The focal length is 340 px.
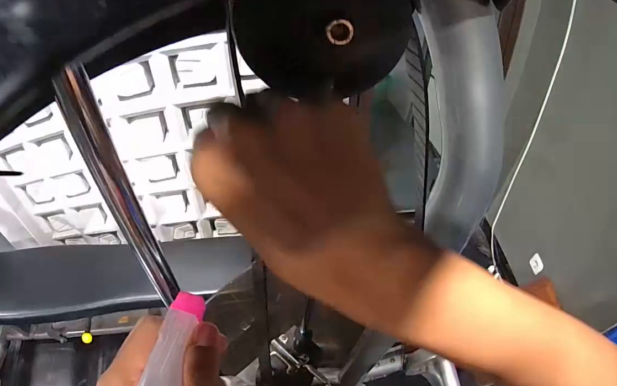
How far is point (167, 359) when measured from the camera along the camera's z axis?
141 millimetres

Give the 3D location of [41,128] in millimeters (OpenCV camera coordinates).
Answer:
(-973, -296, 974)

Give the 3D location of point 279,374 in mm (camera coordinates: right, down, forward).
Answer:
(-52, 401, 679)

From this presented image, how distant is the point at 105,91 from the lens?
3.146 ft

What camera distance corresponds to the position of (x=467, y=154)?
39.2 cm

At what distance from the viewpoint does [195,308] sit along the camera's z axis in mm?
166

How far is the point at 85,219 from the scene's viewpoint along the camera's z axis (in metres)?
1.332

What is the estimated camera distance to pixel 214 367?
148 millimetres

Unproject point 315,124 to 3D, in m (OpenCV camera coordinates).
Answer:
(0.003, -0.026, 0.131)

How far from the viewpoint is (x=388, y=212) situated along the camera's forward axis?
0.462ft

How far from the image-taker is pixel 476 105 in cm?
35.3

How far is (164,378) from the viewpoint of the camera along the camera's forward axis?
0.135 metres
